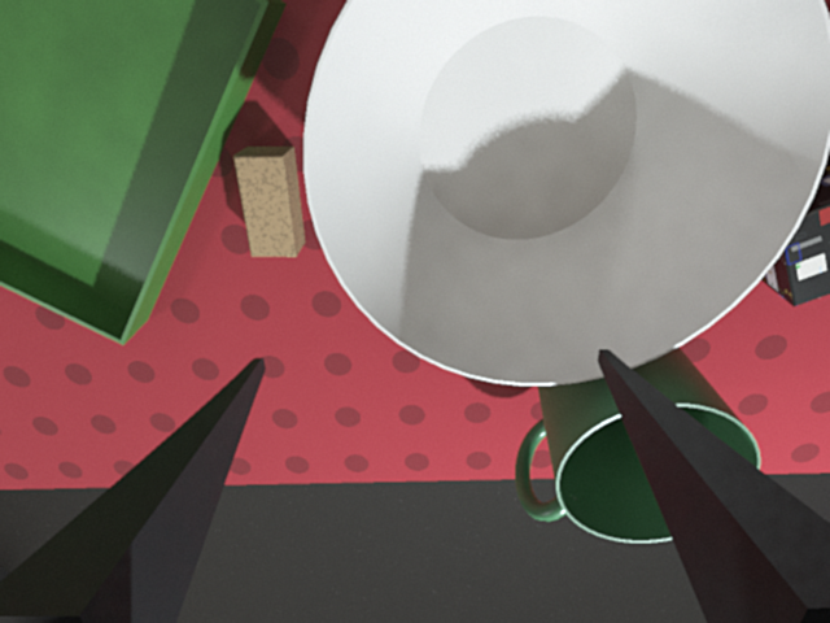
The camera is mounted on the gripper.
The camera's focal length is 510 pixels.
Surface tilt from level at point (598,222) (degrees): 61
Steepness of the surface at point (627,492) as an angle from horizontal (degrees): 88
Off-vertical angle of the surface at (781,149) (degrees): 24
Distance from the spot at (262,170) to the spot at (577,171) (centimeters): 16.5
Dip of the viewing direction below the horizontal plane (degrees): 60
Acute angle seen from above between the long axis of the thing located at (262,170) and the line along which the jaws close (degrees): 88
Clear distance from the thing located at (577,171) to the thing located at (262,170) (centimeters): 4.9
